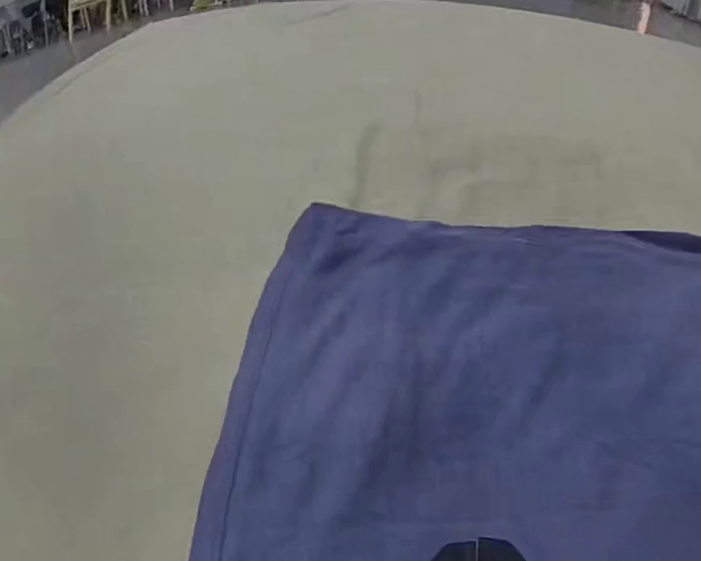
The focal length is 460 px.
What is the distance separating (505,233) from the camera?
350 millimetres

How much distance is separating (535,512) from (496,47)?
793 millimetres

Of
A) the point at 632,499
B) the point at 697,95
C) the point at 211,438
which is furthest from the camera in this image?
the point at 697,95

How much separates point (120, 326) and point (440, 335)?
0.229m

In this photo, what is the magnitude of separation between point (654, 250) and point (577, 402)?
179 mm

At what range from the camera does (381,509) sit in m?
0.207

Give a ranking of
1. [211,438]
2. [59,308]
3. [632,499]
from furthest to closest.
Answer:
[59,308] → [211,438] → [632,499]

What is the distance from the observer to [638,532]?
17.5cm

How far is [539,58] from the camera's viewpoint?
712mm

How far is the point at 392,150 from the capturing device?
18.19 inches

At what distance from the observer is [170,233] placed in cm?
39.4

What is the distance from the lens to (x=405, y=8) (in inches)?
39.93

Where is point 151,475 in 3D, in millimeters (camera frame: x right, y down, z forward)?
(-117, 103, 235)

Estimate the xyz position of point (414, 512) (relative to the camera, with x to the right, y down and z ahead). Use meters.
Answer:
(0.027, 0.111, 0.204)

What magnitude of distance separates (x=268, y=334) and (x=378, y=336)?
0.071m

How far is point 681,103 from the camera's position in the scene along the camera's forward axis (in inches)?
23.37

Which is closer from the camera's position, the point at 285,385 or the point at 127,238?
the point at 285,385

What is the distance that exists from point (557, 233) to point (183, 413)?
0.303 m

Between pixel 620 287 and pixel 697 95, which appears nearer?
pixel 620 287

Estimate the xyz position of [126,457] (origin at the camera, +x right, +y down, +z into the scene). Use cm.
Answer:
(-13.6, 9.6, 24.5)

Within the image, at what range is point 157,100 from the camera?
65.8 centimetres

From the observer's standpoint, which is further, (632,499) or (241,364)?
(241,364)

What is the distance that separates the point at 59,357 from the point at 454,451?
11.27 inches
